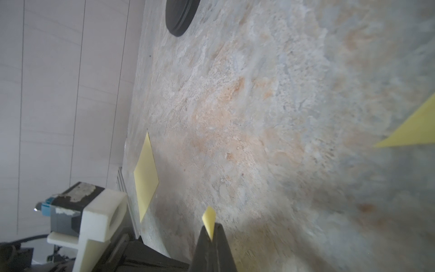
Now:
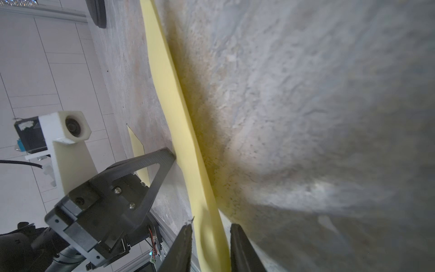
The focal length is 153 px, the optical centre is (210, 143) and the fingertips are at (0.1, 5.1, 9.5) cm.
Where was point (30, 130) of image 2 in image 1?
[66, 216]
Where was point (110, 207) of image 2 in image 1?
out of view
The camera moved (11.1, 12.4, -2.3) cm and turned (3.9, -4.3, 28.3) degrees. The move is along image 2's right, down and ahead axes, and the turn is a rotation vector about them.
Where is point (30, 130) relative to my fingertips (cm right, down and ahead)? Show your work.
In image 1: (66, 216)
Lens distortion: small
Without the rotation = (66, 216) rotated by (-3.9, 4.3, -28.3) degrees = (132, 282)
Parallax in y = 282 − 130 = 152 px
Pixels from centre = 282 − 143 = 139 px
Depth = (focal length × move down − pixels from centre × move ahead) ÷ parallax = (153 × 12.4 − 139 × (-2.3)) ÷ 152 = (1897.2 − (-319.7)) ÷ 152 = 2216.9 ÷ 152 = 14.6 cm
Right of the camera = (x − centre x) × depth ÷ focal length = (30 − 210) × 14.6 ÷ 153 = -17.2 cm
Down from the camera = (y − centre y) × depth ÷ focal length = (130 − 143) × 14.6 ÷ 153 = -1.2 cm
Offset = (right, down, depth) − fingertips = (-17.2, -1.2, 14.6) − (0.1, 5.1, 9.5) = (-17.3, -6.3, 5.1) cm
Between the fingers? no
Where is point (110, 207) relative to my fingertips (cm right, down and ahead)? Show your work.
In image 1: out of view, so can't triangulate
Estimated depth ≈ 16.7 cm
Right of the camera ≈ -10.9 cm
Down from the camera ≈ 6.4 cm
Offset = (right, down, depth) − fingertips = (-10.9, 6.4, 16.7) − (0.1, 5.1, 9.5) = (-11.0, 1.3, 7.2) cm
Between the fingers? no
